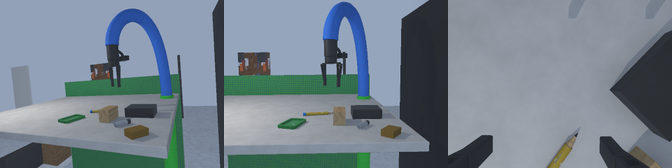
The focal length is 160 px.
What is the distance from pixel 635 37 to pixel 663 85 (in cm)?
8.5

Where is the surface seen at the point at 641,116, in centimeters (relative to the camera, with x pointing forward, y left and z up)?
(22.6, -11.2, -4.4)

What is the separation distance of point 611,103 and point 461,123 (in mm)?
236

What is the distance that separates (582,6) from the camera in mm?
253

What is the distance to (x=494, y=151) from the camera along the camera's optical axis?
256mm

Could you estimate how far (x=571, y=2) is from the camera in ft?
0.829

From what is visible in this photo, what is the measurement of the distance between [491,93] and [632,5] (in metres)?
0.257

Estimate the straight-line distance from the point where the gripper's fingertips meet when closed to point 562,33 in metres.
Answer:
0.177

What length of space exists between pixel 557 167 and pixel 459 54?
0.228 metres

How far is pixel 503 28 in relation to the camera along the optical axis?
25.3 cm

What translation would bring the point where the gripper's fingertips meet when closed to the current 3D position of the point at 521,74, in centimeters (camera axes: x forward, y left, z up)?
(12.4, 4.8, 6.3)

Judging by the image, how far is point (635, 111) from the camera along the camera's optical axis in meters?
0.229

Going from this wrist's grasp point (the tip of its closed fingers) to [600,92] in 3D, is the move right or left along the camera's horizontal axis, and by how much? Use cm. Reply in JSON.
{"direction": "right", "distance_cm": 7.4}

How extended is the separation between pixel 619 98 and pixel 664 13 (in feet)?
0.491

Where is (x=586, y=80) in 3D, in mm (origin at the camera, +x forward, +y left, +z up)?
(255, -41, 6)

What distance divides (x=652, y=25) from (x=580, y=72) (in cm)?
13.3

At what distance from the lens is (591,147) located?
0.257 meters

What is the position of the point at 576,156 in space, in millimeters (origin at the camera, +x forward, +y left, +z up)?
(257, -26, -113)

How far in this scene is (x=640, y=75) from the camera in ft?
0.706

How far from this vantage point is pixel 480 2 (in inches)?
9.91

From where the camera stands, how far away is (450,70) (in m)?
0.253
